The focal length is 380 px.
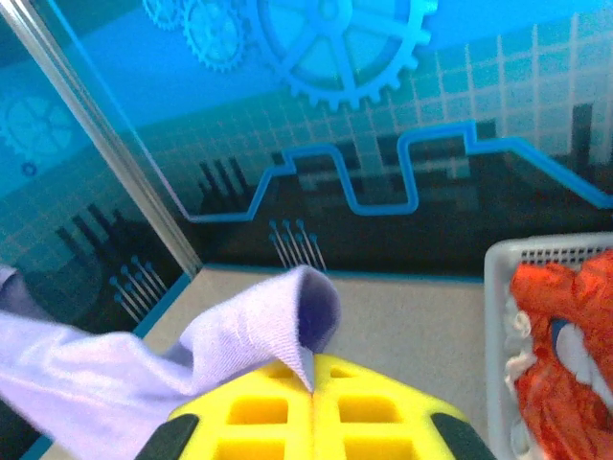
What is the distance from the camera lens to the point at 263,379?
0.249ft

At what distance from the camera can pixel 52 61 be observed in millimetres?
764

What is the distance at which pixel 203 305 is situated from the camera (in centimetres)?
90.4

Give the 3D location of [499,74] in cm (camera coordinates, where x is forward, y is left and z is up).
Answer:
(47.6, -24.5, 20.4)

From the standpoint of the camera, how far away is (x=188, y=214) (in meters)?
0.955

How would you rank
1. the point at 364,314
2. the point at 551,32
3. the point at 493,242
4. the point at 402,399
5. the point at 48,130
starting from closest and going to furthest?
the point at 402,399 → the point at 551,32 → the point at 493,242 → the point at 364,314 → the point at 48,130

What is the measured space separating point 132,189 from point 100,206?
0.091 meters

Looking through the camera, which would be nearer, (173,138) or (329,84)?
(329,84)

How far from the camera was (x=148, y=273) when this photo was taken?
973 millimetres

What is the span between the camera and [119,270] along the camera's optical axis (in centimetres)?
90.3

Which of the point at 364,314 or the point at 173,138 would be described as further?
the point at 173,138

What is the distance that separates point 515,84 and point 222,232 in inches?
27.34

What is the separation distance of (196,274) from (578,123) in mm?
924

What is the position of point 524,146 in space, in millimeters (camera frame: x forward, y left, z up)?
(518, -301, 122)

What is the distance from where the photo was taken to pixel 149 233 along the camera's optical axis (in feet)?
3.208

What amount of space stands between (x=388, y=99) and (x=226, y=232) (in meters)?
0.534

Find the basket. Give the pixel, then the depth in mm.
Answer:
(498, 326), 477 mm

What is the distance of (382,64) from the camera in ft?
1.740
